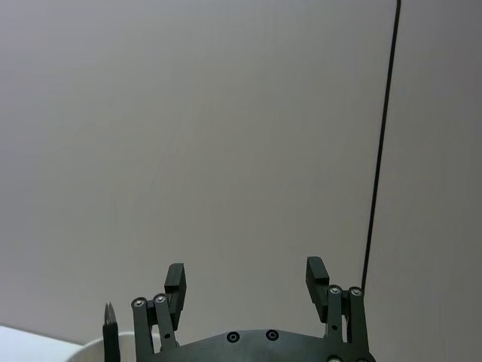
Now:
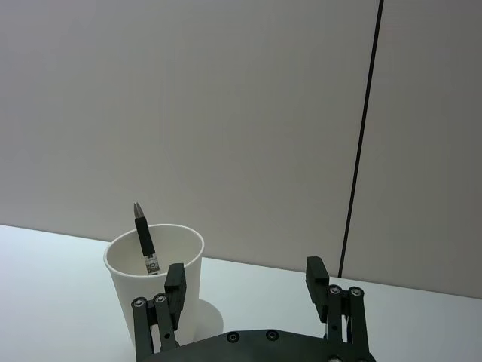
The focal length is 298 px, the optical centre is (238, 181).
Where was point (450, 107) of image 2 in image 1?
[468, 217]
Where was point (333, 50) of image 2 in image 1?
[343, 149]
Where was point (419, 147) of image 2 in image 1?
[437, 257]
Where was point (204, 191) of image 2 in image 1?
[193, 287]
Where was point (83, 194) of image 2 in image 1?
[52, 278]
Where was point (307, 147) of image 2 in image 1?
[314, 247]
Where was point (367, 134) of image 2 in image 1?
[379, 238]
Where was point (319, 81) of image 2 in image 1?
[329, 178]
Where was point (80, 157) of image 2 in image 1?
[57, 235]
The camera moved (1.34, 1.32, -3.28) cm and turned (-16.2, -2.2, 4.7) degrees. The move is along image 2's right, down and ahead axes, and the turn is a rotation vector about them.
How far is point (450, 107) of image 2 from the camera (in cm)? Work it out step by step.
Same point in image 1: (468, 217)
Lens distortion: small
Without the rotation = (468, 217) rotated by (16.2, 2.2, -4.7) degrees = (489, 111)
Parallax in x = 489 - 450 = 39 px
Pixels from centre = 489 - 238 = 251 px
Depth = (focal length × move right - pixels from centre × move ahead) / parallax = (298 × 1.34 - 251 × (-3.28)) / 39 = (399.32 - (-823.28)) / 39 = 1222.6 / 39 = 31.3 cm
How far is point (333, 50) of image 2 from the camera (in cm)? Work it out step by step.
Same point in image 1: (343, 149)
Lens distortion: small
Without the rotation = (343, 149) rotated by (16.2, 2.2, -4.7) degrees = (358, 47)
Parallax in x = 358 - 333 = 25 px
Pixels from centre = 358 - 238 = 120 px
Depth = (focal length × move right - pixels from centre × move ahead) / parallax = (298 × 1.34 - 120 × (-3.28)) / 25 = (399.32 - (-393.6)) / 25 = 792.92 / 25 = 31.7 cm
